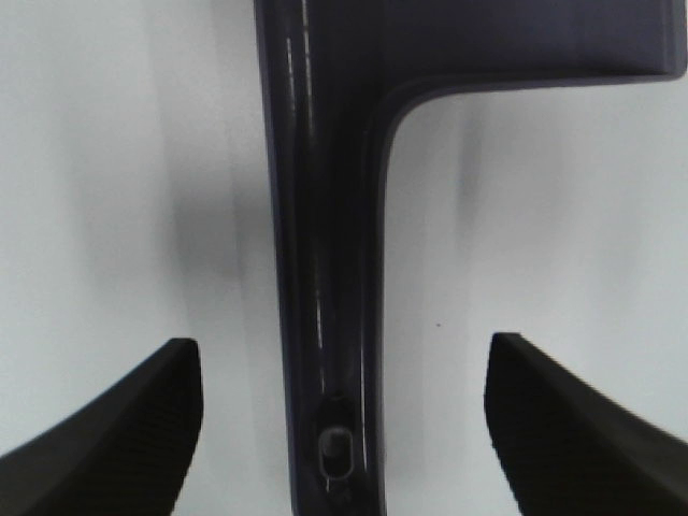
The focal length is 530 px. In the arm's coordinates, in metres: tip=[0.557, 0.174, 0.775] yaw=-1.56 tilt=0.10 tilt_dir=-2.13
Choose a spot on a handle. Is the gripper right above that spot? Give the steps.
Handle: pixel (324, 215)
Where the gripper would land: (328, 283)
Offset right in the image ≈ -0.001 m
Offset up in the image ≈ 0.021 m
Image right, in the arm's axes = (cos(yaw), sin(yaw)) = (cos(-1.56), sin(-1.56)) = (0.011, -1.000)
Image up, in the arm's axes = (-sin(yaw), cos(yaw)) = (1.000, 0.011)
Move = offset right · image right + offset up · image up = -0.001 · (0.011, -1.000) + 0.021 · (1.000, 0.011) = (0.021, 0.001) m
Goal = tip + move = (0.557, 0.174) + (0.021, 0.001) = (0.578, 0.175) m
Distance to move = √(0.021² + 0.001²) = 0.021 m
Lined up (within 0.02 m)? 0.021 ≥ 0.02, so no
